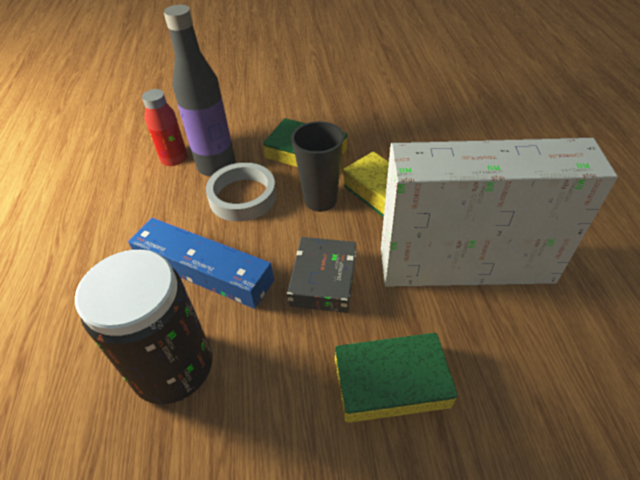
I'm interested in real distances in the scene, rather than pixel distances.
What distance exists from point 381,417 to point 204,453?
0.172 metres

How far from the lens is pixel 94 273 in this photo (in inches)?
15.86

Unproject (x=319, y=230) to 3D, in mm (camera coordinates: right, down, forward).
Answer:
(-1, -13, 628)

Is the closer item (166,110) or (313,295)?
(313,295)

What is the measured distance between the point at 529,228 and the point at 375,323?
0.629 ft

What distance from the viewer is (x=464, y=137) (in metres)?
0.748

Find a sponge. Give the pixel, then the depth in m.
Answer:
(393, 377), 0.458 m

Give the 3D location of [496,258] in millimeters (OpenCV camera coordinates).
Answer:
(195, 20, 523)

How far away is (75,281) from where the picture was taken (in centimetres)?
58.6

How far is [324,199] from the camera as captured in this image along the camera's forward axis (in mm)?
631

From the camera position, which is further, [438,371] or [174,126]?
[174,126]

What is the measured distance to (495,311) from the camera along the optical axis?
0.536 metres

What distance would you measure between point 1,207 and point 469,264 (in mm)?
648

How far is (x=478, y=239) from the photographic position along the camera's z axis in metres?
0.499

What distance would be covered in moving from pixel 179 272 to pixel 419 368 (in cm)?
30.2

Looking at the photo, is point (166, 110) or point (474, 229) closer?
point (474, 229)

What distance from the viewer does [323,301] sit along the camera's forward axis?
53.1 cm

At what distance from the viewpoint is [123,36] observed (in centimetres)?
102.3
